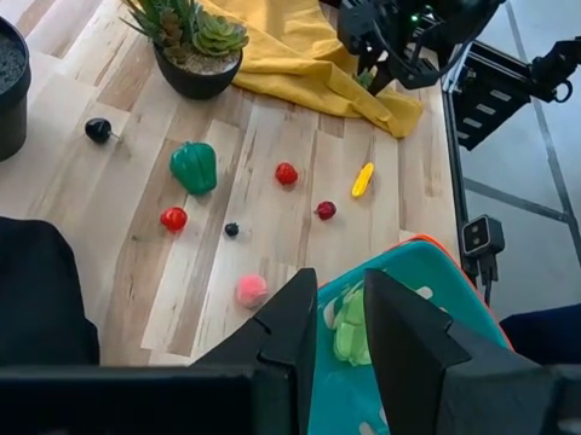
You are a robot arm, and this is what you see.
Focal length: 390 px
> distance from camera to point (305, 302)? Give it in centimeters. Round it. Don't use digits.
Eight centimetres.
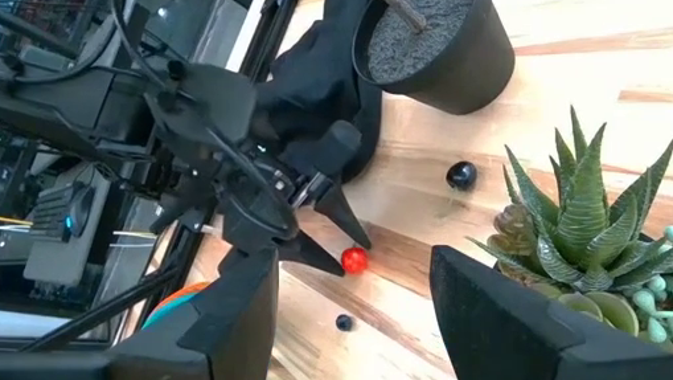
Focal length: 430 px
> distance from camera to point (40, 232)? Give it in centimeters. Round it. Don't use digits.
One hundred twenty-three centimetres.
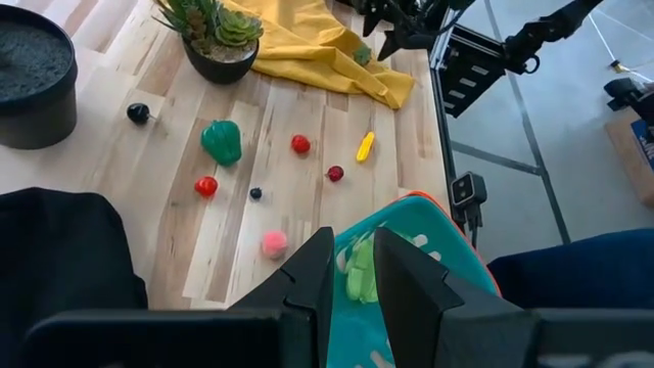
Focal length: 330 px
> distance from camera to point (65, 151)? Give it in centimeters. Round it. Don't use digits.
Thirty-seven centimetres.
